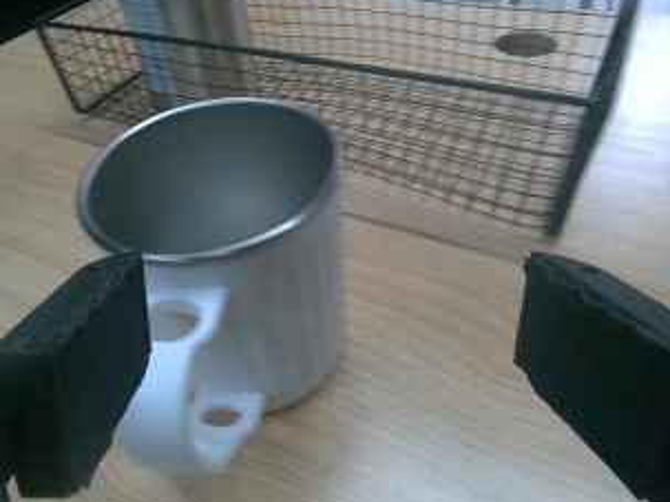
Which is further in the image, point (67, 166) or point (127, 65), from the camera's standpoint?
point (127, 65)

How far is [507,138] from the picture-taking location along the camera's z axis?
0.327 meters

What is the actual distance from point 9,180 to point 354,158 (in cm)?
25.4

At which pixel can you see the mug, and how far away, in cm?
(231,251), 12.5 cm

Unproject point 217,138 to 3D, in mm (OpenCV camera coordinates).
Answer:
(-48, -46, 192)

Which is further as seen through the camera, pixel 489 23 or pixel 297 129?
pixel 489 23

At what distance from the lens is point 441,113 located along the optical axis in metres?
0.352

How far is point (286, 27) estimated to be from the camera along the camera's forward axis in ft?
1.606

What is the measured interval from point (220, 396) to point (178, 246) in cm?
6.4

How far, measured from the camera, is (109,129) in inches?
14.70

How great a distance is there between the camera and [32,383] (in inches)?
2.26

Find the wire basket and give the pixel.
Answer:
(443,107)

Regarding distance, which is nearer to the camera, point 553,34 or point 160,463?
point 160,463

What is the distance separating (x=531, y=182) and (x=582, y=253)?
0.058m

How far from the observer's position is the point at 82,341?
65mm

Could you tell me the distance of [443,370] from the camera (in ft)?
0.697

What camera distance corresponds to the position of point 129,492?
180 mm

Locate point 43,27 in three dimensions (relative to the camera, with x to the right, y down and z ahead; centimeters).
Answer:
(-21.9, -16.8, 34.0)

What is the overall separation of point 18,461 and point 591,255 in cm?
25.9
